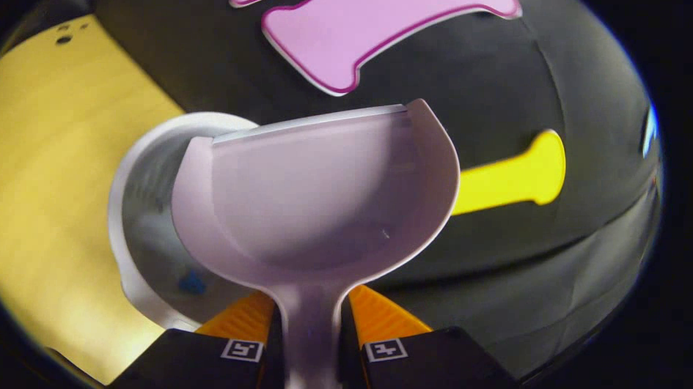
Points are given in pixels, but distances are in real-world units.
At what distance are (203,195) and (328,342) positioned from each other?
5.76 inches

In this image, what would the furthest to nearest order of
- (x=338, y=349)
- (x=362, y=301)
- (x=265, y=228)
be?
1. (x=265, y=228)
2. (x=362, y=301)
3. (x=338, y=349)

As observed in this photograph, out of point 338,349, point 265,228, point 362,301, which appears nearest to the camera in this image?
point 338,349

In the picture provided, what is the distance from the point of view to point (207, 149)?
16.9 centimetres

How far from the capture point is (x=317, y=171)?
0.564 feet

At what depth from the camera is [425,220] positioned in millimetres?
150

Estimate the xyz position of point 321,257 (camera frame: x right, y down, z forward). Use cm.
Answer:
(-1.6, 4.9, 15.5)

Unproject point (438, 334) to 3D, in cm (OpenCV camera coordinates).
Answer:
(3.9, 6.2, 7.1)

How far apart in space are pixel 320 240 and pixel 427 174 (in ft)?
0.31

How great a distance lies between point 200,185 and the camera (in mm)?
156

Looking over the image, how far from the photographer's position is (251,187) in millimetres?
169

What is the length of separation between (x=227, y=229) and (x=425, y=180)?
15.4 centimetres

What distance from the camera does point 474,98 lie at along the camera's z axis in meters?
0.28

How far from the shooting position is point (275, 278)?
12.9cm

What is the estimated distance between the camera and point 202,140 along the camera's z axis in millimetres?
165

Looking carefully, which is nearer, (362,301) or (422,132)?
(362,301)

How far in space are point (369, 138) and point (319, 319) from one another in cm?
14.4

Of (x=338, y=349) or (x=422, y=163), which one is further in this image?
(x=422, y=163)

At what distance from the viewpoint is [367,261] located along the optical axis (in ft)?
0.49

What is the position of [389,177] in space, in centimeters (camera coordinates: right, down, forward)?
(3.2, -1.4, 17.1)

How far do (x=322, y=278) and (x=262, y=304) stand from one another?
40 mm
